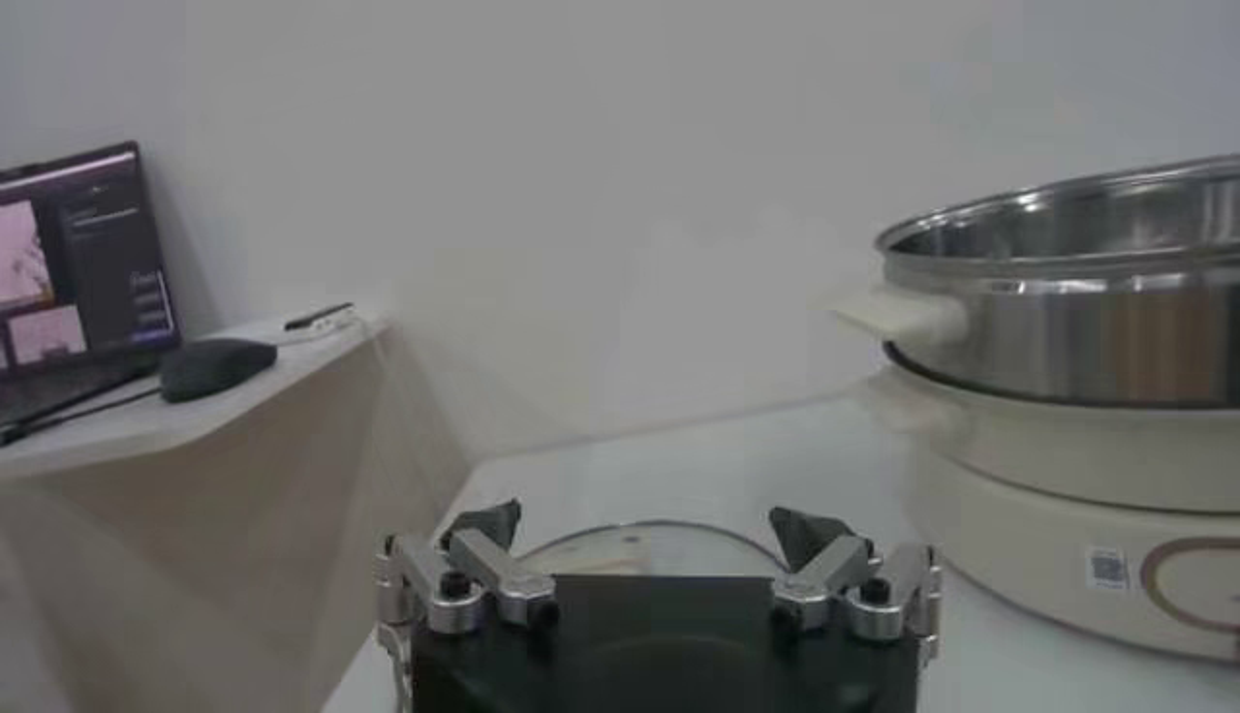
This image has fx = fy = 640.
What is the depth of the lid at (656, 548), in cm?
57.2
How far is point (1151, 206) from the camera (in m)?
0.46
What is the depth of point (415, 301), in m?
0.76
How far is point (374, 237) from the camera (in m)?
0.75
